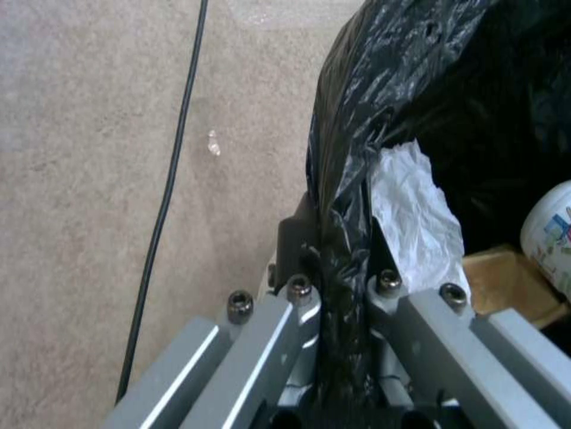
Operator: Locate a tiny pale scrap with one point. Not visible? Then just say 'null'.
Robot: (213, 143)
